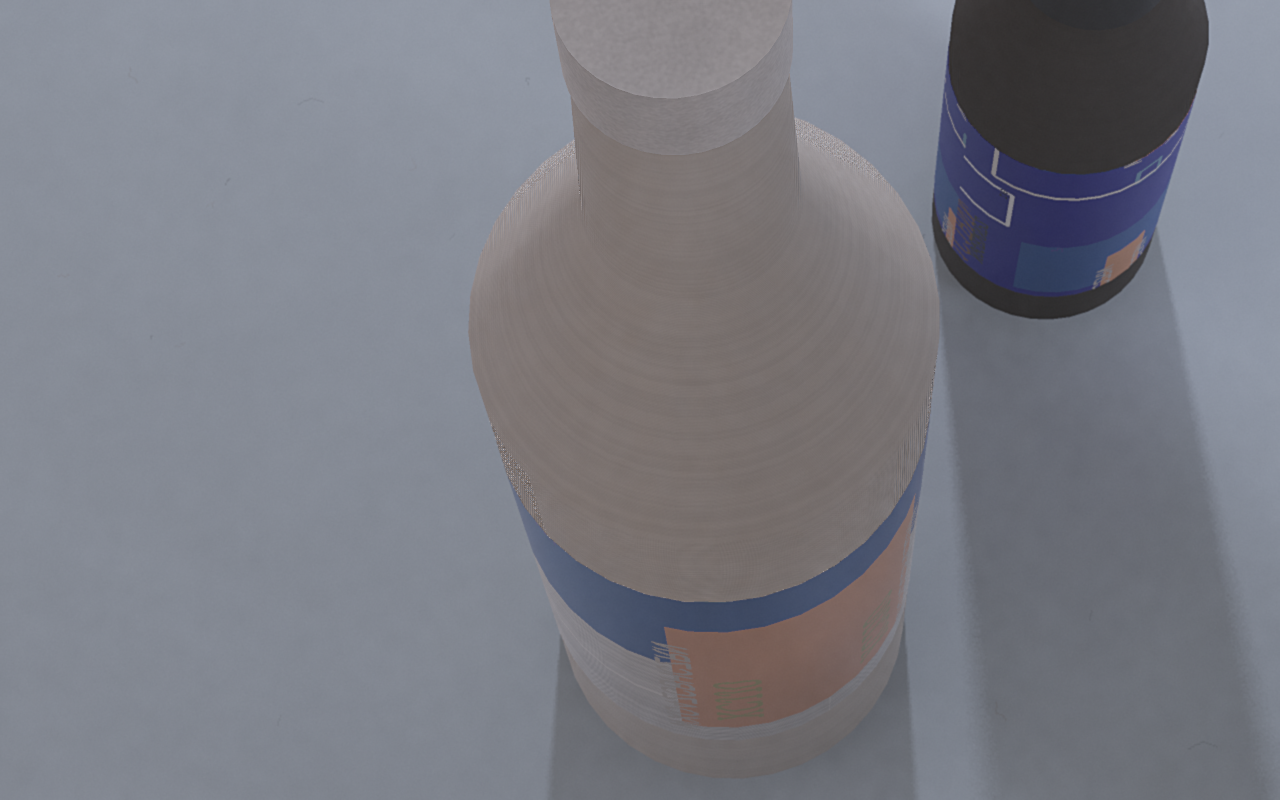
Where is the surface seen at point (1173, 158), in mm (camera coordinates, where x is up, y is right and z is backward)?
(51, 112, -596)

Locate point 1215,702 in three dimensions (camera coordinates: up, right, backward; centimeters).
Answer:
(-6.6, 12.6, -62.2)

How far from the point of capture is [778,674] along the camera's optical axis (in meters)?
0.536

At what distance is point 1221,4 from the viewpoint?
676mm

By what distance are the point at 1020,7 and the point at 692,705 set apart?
0.149 metres

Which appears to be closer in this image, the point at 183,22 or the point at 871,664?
the point at 871,664

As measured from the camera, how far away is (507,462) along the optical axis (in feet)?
1.548

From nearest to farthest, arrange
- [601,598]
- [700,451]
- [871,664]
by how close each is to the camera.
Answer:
[700,451] < [601,598] < [871,664]

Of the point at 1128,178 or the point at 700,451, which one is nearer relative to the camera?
the point at 700,451

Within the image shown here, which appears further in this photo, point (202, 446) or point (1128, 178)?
point (202, 446)

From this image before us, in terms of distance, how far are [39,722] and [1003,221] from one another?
24.0 cm

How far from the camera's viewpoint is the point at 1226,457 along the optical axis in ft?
2.098

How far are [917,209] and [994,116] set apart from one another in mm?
100

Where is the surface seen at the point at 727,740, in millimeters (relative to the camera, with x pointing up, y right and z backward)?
(-70, 18, -585)

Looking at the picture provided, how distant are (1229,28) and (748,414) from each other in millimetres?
291

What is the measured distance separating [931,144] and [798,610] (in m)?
0.201

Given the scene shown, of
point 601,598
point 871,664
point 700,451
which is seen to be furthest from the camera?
point 871,664

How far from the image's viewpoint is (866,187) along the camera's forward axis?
0.443 meters

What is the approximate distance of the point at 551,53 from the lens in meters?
0.681

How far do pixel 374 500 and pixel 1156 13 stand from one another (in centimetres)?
21.3

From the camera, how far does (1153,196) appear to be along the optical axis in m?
0.605

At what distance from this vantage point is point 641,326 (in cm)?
41.2

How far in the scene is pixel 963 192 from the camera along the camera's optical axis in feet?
2.004
